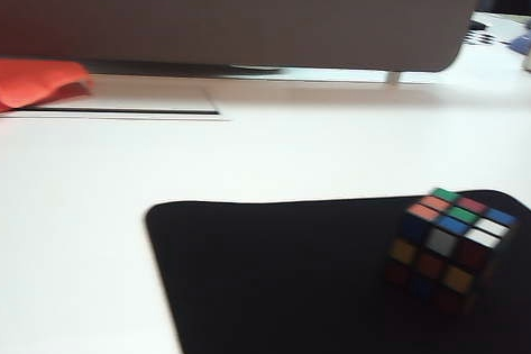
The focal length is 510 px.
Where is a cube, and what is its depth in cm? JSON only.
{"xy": [451, 237], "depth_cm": 31.9}
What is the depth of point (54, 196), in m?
0.41
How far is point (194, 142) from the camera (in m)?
0.53
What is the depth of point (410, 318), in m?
0.34
